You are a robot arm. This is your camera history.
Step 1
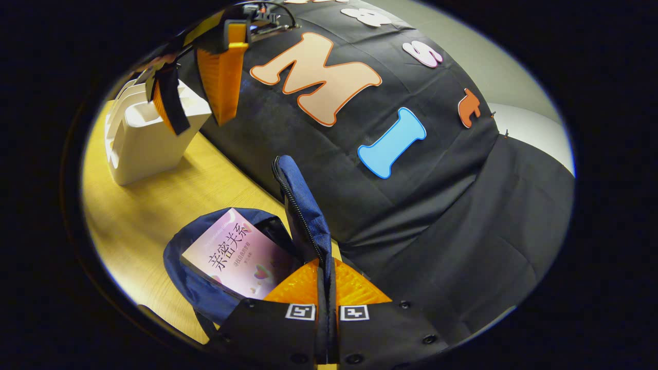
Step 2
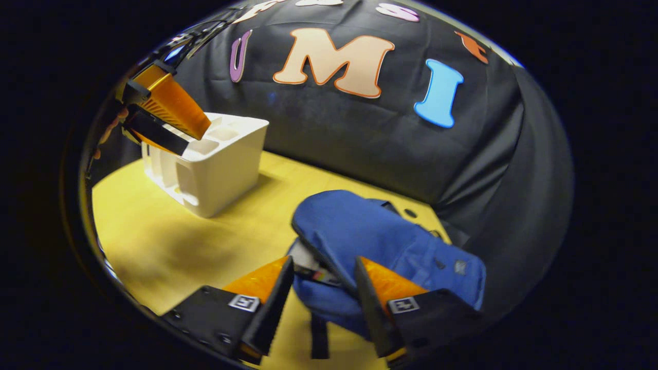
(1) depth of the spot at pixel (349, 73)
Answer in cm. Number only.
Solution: 41.6
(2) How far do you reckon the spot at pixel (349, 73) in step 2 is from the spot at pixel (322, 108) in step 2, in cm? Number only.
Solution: 17.7
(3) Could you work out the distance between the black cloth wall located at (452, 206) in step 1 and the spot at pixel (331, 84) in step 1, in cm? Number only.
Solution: 84.1
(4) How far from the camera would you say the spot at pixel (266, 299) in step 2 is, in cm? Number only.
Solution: 6.7
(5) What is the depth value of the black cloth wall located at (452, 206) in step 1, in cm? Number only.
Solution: 68.0
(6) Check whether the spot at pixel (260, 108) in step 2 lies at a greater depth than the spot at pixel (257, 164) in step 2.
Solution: yes
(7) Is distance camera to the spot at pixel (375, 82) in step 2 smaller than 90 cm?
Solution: yes
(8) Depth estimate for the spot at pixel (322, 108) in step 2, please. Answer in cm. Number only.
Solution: 51.4
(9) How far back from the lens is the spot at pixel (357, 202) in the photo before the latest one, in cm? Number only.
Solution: 63.6
